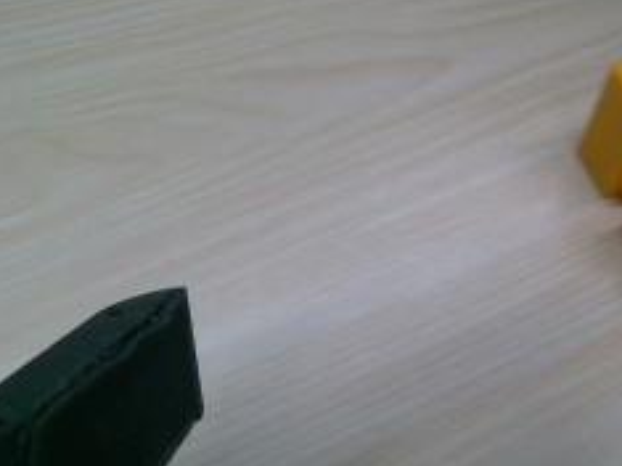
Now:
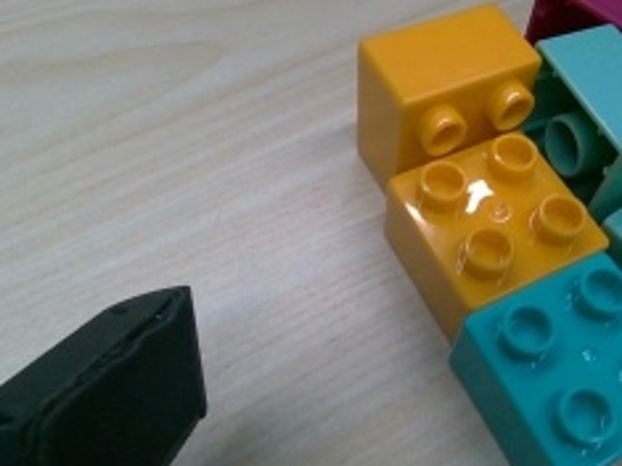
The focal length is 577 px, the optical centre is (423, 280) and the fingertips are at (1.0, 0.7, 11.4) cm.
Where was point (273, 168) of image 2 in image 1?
[500, 153]
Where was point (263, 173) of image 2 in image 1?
[492, 157]
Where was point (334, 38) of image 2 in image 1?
[534, 57]
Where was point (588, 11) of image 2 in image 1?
out of view
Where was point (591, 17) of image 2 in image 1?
out of view
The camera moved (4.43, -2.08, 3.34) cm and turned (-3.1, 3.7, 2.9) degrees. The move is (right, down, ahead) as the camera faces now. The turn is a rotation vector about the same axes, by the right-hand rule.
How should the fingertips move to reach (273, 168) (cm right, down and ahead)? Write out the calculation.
Same point in image 1: (500, 153)
Lens distortion: small
Corrected for the turn = (500, 153) rotated by (3.1, -3.7, -2.9) degrees = (456, 118)
Disparity in x = 456 - 273 = 183 px
Pixels from centre = 456 - 423 = 33 px
Depth = (focal length * move right - pixels from centre * move ahead) / disparity = (577 * 4.43 - 33 * 3.34) / 183 = (2556.11 - 110.22) / 183 = 2445.89 / 183 = 13.4 cm
Right of the camera = (x - centre x) * depth / focal length = (273 - 423) * 13.4 / 577 = -3.5 cm
Down from the camera = (y - centre y) * depth / focal length = (168 - 280) * 13.4 / 577 = -2.6 cm
Offset = (right, down, depth) - fingertips = (-3.5, -2.6, 13.4) - (1.0, 0.7, 11.4) = (-4.5, -3.3, 2.0) cm
Would the fingertips close on that exact spot? no
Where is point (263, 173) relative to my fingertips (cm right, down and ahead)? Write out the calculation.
Same point in image 1: (492, 157)
Lens distortion: small
Corrected for the turn = (492, 157) rotated by (3.1, -3.7, -2.9) degrees = (448, 122)
Disparity in x = 448 - 263 = 185 px
Pixels from centre = 448 - 423 = 25 px
Depth = (focal length * move right - pixels from centre * move ahead) / disparity = (577 * 4.43 - 25 * 3.34) / 185 = (2556.11 - 83.5) / 185 = 2472.61 / 185 = 13.4 cm
Right of the camera = (x - centre x) * depth / focal length = (263 - 423) * 13.4 / 577 = -3.7 cm
Down from the camera = (y - centre y) * depth / focal length = (173 - 280) * 13.4 / 577 = -2.5 cm
Offset = (right, down, depth) - fingertips = (-3.7, -2.5, 13.4) - (1.0, 0.7, 11.4) = (-4.7, -3.2, 2.0) cm
Would the fingertips close on that exact spot? no
